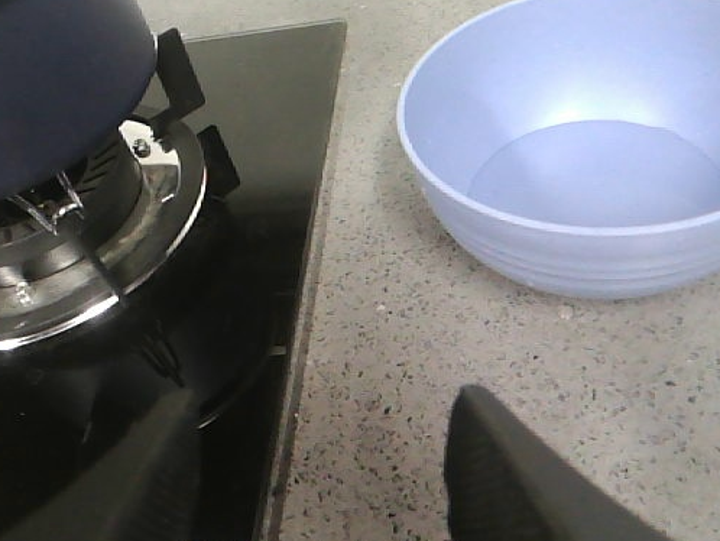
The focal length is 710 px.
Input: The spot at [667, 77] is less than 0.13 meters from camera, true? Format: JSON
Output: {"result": false}
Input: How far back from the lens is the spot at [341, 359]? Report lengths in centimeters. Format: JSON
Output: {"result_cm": 29.4}
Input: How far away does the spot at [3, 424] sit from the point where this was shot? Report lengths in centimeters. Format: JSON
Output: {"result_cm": 29.9}
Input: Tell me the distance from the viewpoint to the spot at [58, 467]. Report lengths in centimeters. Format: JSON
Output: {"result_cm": 27.9}
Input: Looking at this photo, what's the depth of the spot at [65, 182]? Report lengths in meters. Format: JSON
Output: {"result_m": 0.309}
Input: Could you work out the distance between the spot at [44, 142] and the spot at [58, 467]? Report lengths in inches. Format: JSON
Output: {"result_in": 5.2}
